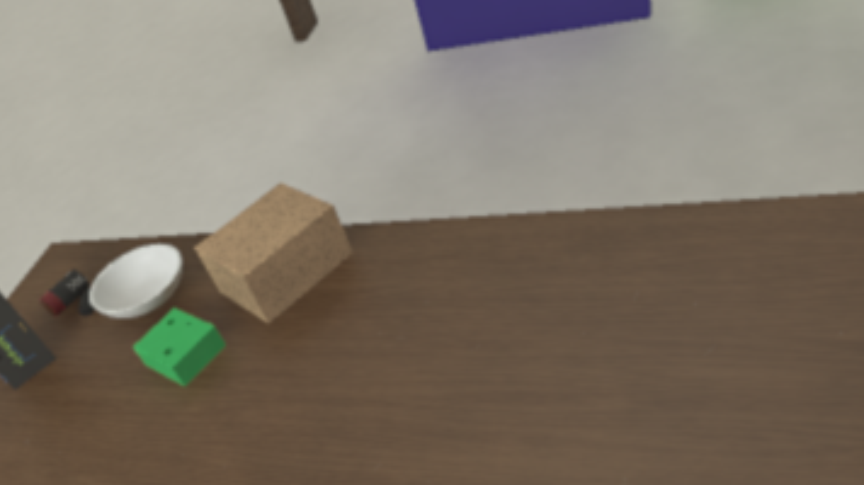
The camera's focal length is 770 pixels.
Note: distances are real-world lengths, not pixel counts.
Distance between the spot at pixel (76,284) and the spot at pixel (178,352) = 22.1 cm
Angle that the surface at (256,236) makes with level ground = 0°
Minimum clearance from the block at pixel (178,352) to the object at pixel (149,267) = 3.2 cm
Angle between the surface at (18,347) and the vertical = 0°
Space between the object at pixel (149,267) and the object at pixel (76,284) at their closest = 3.6 cm
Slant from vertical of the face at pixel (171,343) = 89°
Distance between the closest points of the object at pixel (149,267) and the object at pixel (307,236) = 3.8 cm
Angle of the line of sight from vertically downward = 52°
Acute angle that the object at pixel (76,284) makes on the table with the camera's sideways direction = 58°
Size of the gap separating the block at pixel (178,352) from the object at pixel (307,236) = 4.1 cm
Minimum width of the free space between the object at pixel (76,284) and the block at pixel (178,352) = 16.3 cm
